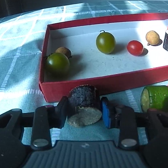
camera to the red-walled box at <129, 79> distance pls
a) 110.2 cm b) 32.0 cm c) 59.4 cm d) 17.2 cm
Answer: d
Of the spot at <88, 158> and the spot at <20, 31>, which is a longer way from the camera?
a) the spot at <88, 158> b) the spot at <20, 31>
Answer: b
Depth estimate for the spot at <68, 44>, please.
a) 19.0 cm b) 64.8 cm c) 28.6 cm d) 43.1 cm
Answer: c
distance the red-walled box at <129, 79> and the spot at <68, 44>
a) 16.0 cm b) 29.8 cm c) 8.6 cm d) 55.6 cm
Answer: a
